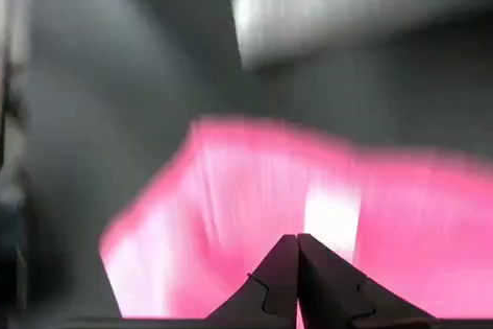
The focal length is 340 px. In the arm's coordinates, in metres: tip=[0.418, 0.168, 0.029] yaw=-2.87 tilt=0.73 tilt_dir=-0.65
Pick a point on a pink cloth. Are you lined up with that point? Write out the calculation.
Pink cloth: at (396, 230)
Spot straight below the gripper: (332, 249)
Error right in the image ≈ 0.026 m
Error up in the image ≈ 0.007 m
Image right, in the arm's axes = (cos(yaw), sin(yaw)) = (cos(-2.87), sin(-2.87)) = (-0.963, -0.268)
Image up, in the arm's axes = (-sin(yaw), cos(yaw)) = (0.268, -0.963)
Move = error right · image right + error up · image up = 0.026 · (-0.963, -0.268) + 0.007 · (0.268, -0.963) = (-0.023, -0.014) m
New position = tip + move = (0.418, 0.168) + (-0.023, -0.014) = (0.395, 0.154) m
Distance to move = √((-0.023)² + (-0.014)²) = 0.027 m
Lined up (within 0.02 m)? 0.027 ≥ 0.02, so no
